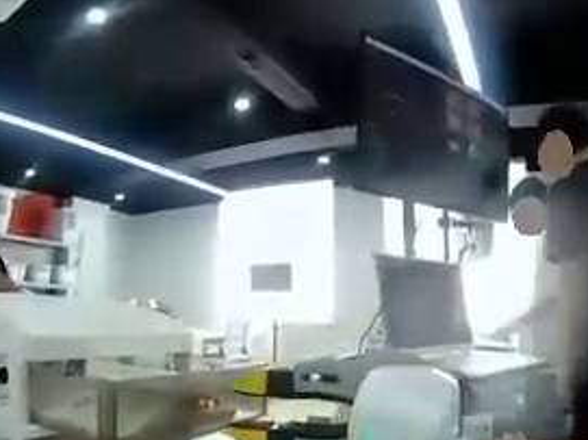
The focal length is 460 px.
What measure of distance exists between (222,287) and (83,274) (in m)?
1.792

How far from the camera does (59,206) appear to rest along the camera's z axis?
519.3 centimetres

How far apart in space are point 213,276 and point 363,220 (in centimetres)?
191.3

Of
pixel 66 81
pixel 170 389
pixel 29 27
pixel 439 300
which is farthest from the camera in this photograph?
pixel 66 81

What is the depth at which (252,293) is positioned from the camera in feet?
17.477

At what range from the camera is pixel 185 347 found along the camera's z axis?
1.604 ft

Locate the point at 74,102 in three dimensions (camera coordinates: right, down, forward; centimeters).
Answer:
(-196.2, -112.0, 375.7)

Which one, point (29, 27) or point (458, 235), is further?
point (29, 27)

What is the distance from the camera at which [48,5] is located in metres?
2.462

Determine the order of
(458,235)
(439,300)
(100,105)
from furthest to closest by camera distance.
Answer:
(100,105)
(458,235)
(439,300)

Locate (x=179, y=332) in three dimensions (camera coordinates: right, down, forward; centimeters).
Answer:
(-12.6, 12.4, 48.2)

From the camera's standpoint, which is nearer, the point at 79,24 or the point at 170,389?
the point at 170,389

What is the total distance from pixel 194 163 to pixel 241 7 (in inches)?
104.50

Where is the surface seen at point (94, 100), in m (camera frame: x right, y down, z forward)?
(-1.774, -1.125, 3.788)

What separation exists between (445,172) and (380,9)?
218.6cm

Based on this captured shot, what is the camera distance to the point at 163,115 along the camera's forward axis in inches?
167.24

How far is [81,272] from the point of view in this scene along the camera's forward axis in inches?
207.78

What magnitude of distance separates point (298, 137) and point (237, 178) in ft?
4.174

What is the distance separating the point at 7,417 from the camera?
1.018ft

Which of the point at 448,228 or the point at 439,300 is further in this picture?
the point at 448,228

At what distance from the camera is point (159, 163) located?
17.054ft

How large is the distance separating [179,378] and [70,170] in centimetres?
541.7

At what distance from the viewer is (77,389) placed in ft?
0.944
